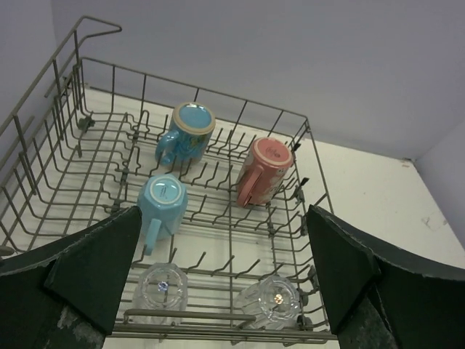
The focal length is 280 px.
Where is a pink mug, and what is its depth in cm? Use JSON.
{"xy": [269, 160], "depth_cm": 52.1}
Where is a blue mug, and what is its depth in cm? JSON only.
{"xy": [186, 139], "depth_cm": 53.6}
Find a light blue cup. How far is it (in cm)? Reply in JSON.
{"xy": [162, 200], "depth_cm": 41.4}
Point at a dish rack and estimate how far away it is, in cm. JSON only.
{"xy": [78, 161], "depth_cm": 55.2}
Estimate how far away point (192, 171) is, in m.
0.658
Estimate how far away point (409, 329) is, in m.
0.065
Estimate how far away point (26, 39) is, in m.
0.515
